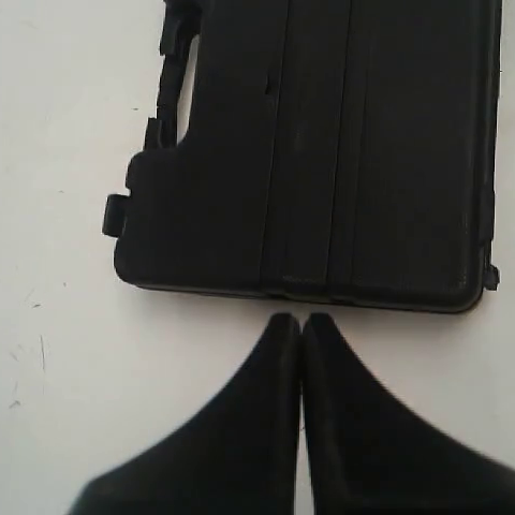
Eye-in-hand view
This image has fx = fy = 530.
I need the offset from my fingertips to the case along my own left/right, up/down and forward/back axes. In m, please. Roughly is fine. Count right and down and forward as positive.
0.02, 0.00, 0.18

